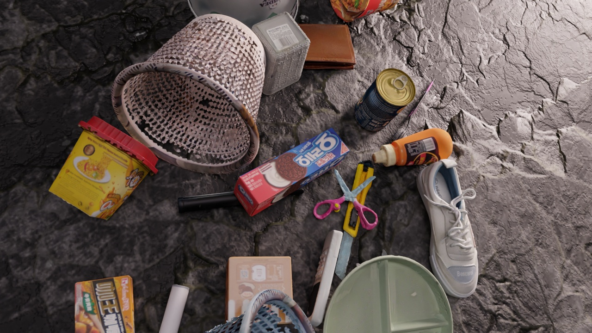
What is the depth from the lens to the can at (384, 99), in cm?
78.9
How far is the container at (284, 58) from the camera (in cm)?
77.5
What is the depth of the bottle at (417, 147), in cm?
79.5
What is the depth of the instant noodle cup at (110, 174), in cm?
64.1
